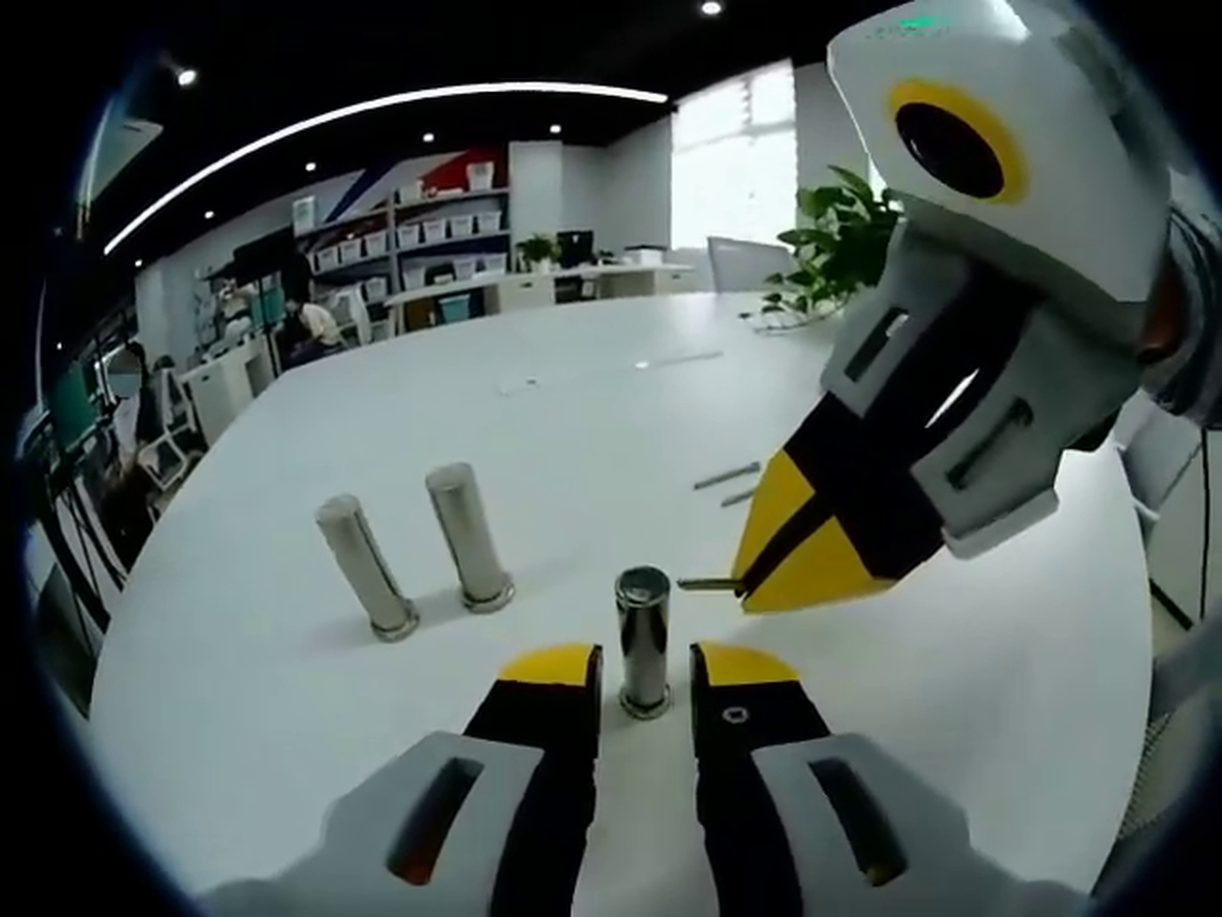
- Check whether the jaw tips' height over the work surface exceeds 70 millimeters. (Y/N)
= N
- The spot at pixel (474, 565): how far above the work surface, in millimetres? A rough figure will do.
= 26
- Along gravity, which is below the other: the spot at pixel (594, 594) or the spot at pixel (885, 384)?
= spot at pixel (594, 594)
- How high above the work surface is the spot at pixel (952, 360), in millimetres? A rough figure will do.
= 119
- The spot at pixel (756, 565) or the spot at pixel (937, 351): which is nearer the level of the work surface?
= spot at pixel (756, 565)
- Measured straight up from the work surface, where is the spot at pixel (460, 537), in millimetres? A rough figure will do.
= 41
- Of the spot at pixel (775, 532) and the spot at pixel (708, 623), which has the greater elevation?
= spot at pixel (775, 532)
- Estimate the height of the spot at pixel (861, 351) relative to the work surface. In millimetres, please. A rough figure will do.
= 114
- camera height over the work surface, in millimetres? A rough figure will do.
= 137
